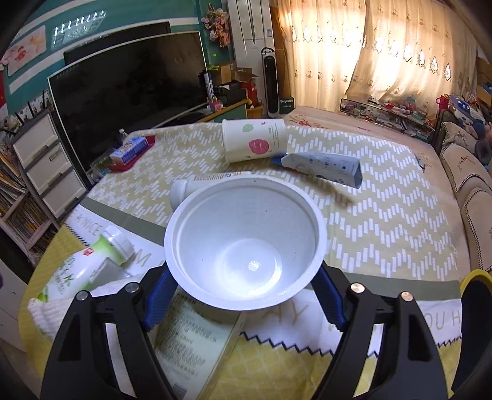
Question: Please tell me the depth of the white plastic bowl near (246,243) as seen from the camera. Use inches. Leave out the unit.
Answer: 5.5

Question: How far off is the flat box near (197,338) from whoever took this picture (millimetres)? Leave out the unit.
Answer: 92

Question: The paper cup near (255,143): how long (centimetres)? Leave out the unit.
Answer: 8.6

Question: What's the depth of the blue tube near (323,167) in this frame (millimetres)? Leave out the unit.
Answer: 203

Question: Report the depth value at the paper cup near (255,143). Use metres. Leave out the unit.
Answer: 0.238

